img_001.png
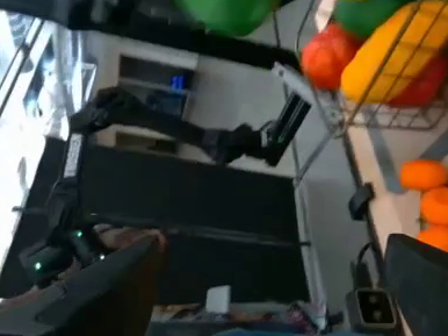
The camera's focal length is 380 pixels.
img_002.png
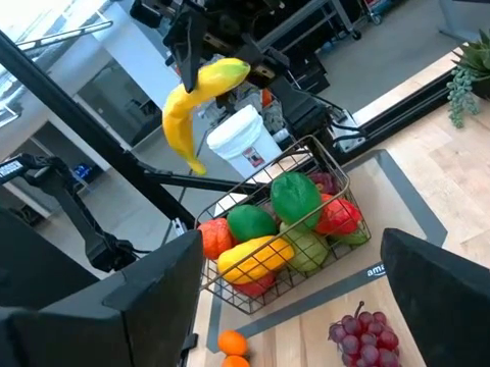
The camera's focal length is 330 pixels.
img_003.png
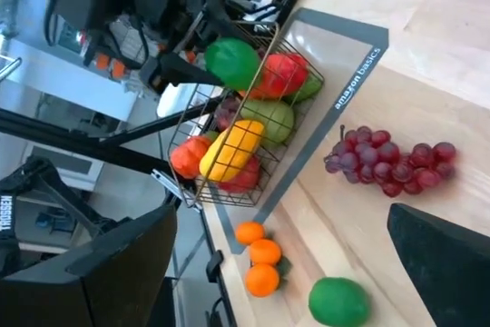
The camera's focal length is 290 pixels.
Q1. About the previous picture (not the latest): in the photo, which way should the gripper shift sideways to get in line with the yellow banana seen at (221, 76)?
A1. left

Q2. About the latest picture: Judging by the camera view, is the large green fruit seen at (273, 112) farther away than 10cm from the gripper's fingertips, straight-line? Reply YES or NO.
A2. YES

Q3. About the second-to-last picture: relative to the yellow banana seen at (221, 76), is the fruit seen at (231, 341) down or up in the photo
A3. down

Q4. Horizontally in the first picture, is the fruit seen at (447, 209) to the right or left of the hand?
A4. right

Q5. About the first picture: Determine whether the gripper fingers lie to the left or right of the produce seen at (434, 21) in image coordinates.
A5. left

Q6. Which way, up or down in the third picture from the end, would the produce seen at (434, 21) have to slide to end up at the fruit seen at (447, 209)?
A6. down

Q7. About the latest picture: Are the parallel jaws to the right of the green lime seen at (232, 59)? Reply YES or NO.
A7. YES

